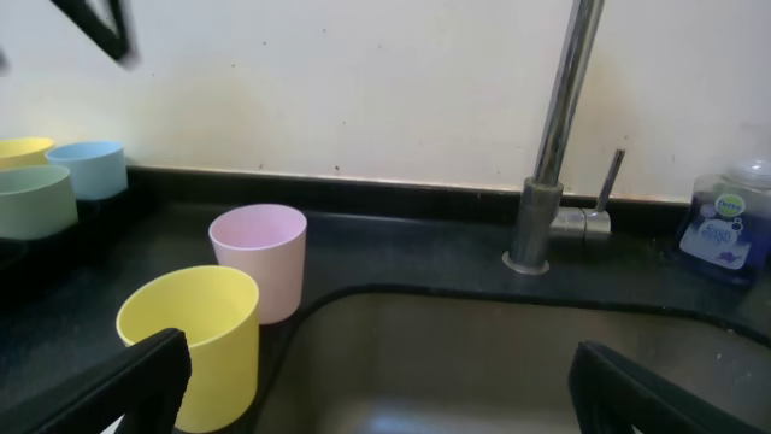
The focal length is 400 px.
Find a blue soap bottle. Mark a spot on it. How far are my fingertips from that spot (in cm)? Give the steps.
Where the fingertips would meet: pixel (384, 342), depth ≈ 9.9 cm
Blue soap bottle: pixel (727, 229), depth ≈ 40.1 cm
Ahead = object depth − fingertip depth = 40.1 − 9.9 = 30.2 cm
Right of the fingertips ≈ 35.2 cm
Down from the fingertips ≈ -2.1 cm
Straight-line distance = √(ahead² + right² + down²) = √(30.2² + 35.2² + (-2.1)²) = 46.4 cm
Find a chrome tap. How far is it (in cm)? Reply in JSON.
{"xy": [557, 133], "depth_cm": 35.5}
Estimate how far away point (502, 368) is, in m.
0.362
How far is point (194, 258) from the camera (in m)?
0.415
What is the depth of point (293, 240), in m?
0.304
